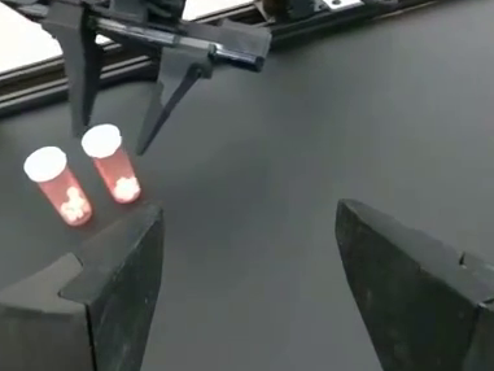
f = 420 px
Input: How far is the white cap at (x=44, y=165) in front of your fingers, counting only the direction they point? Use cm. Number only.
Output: 16.4
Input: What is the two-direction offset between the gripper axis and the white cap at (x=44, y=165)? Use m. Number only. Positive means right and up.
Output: (-0.122, -0.057)
